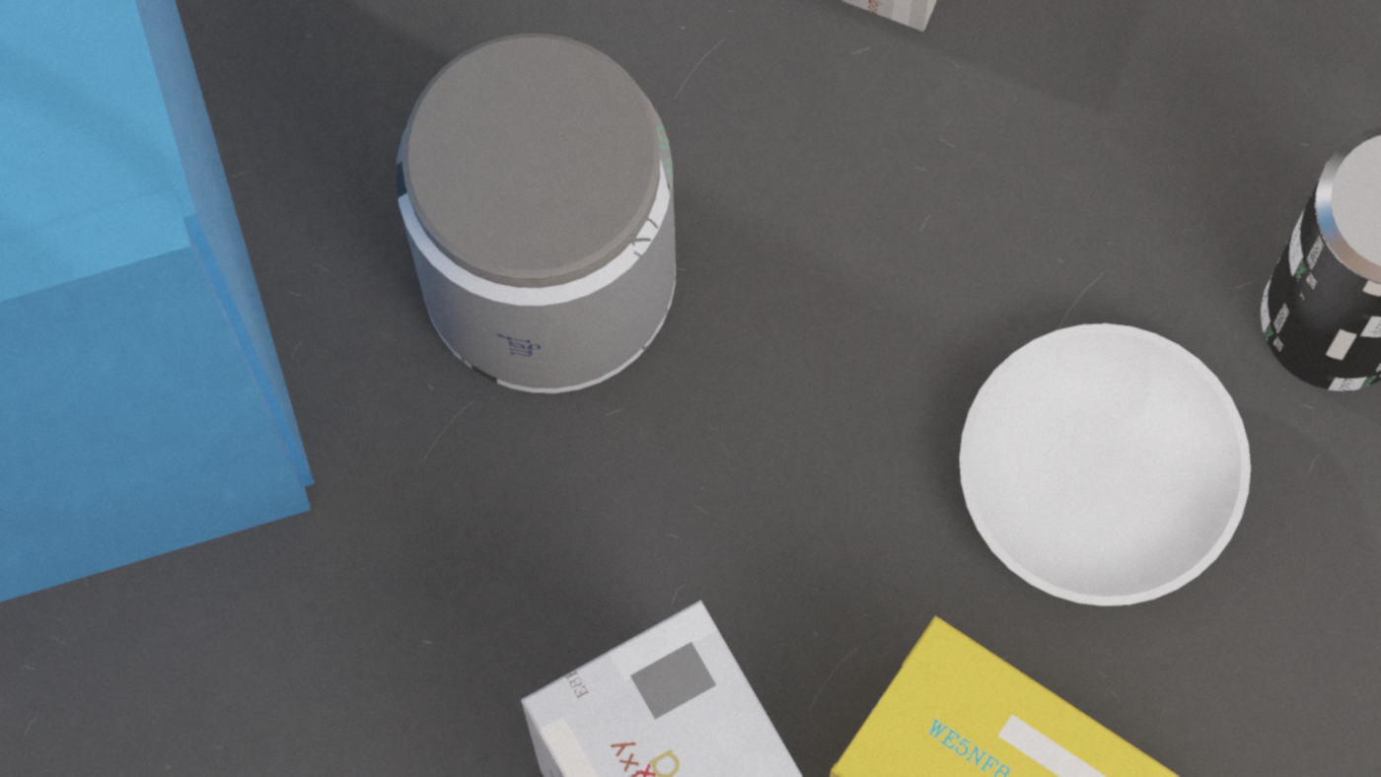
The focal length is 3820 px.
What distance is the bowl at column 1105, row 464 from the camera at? roughly 130 centimetres
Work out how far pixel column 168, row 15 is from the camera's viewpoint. roughly 124 centimetres
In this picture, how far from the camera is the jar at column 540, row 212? roughly 119 centimetres
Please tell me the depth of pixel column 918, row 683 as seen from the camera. roughly 120 centimetres
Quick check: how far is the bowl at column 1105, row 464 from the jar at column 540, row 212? roughly 23 centimetres
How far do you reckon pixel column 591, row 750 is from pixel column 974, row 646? roughly 14 centimetres
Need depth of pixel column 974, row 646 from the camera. roughly 121 centimetres
